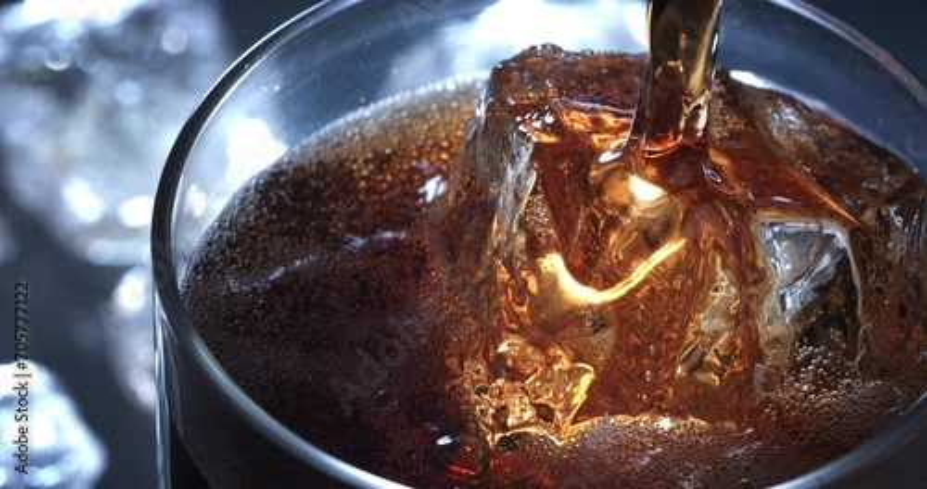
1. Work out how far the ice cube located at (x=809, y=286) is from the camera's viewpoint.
Somewhere near 26.4 centimetres.
